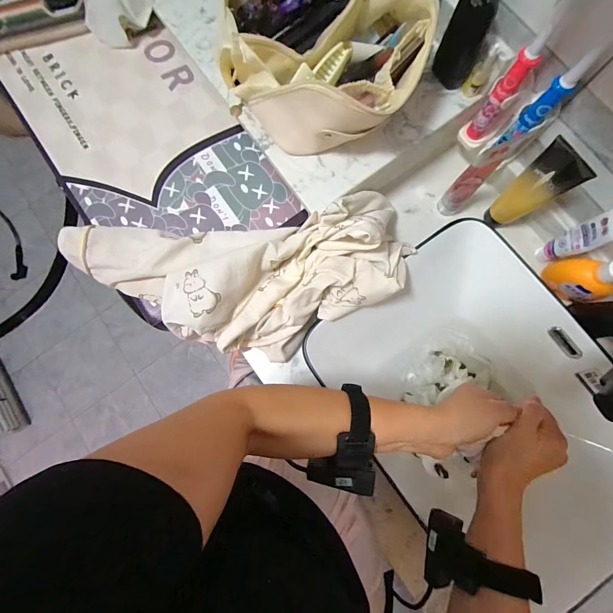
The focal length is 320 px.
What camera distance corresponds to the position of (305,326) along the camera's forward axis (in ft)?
1.530

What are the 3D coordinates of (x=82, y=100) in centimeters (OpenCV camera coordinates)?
(-32.4, -29.9, 46.0)

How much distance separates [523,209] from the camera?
437 mm

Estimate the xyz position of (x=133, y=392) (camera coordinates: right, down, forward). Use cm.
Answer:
(-60.5, 30.2, 111.3)

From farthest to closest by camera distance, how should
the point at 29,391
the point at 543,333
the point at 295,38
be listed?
the point at 29,391
the point at 543,333
the point at 295,38

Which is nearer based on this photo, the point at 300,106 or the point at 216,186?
the point at 300,106

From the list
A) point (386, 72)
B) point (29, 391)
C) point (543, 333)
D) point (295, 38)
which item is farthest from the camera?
point (29, 391)

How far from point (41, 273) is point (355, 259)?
1211 mm

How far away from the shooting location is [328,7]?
15.78 inches

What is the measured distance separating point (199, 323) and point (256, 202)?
0.186 m

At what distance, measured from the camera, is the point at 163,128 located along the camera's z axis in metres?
0.464

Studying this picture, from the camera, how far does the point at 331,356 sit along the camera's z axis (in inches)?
18.27

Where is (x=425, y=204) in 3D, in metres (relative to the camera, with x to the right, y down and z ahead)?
(0.190, -0.163, 0.510)

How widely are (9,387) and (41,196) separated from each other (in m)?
0.671

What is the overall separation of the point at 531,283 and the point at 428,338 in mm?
160

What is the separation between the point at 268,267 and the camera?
44.6 cm

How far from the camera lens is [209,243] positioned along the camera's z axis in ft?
1.388

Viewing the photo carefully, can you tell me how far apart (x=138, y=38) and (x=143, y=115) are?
0.111 meters

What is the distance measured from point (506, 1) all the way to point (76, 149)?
1.838ft

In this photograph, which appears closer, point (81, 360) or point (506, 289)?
point (506, 289)

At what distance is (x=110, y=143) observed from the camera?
45.7 centimetres

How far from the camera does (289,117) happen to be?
14.86 inches
